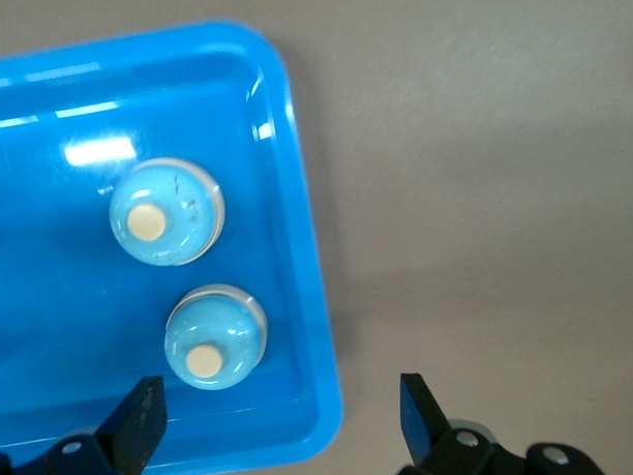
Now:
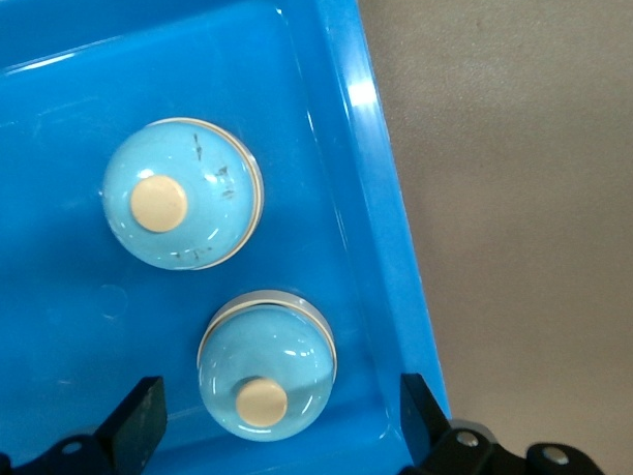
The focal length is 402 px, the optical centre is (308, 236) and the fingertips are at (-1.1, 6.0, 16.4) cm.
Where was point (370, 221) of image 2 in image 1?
[290, 247]
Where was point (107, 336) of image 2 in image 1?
[103, 306]
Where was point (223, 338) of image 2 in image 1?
[185, 316]
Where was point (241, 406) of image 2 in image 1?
[191, 363]
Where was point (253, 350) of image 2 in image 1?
[204, 326]
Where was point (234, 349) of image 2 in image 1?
[191, 324]
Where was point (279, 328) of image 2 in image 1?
[223, 311]
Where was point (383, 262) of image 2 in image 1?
[297, 277]
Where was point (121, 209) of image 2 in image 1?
[121, 223]
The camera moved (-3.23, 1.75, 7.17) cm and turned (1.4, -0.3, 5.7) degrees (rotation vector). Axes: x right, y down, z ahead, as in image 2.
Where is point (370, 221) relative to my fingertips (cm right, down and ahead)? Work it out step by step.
Match in image 1: (290, 247)
Lens distortion: small
Corrected for the turn = (290, 247) rotated by (-1.4, 0.3, -5.7) degrees = (294, 258)
Shift in x = 294 − 370 = -76 px
Pixels from centre = 294 − 308 = -14 px
Depth = (focal length × move right − pixels from centre × move ahead) / shift = (402 × (-3.23) − (-14) × 7.17) / (-76) = (-1298.46 − (-100.38)) / (-76) = -1198.08 / (-76) = 15.8 cm
Right of the camera = (x − centre x) × depth / focal length = (370 − 308) × 15.8 / 402 = 2.4 cm
Down from the camera = (y − centre y) × depth / focal length = (221 − 236) × 15.8 / 402 = -0.6 cm
Offset = (right, down, depth) − fingertips = (2.4, -0.6, 15.8) − (-1.1, 6.0, 16.4) = (3.5, -6.6, -0.6) cm
Between the fingers? no
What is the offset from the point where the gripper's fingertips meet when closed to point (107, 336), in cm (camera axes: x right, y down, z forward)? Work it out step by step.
Match in image 1: (103, 306)
Lens distortion: small
Corrected for the turn = (103, 306) rotated by (-1.4, 0.3, -5.7) degrees = (113, 336)
Shift in x = 113 − 107 = 6 px, too small to triangulate
Estimated depth ≈ 19.3 cm
Right of the camera ≈ -9.8 cm
Down from the camera ≈ 4.9 cm
Offset = (right, down, depth) − fingertips = (-9.8, 4.9, 19.3) − (-1.1, 6.0, 16.4) = (-8.7, -1.1, 2.9) cm
Between the fingers? no
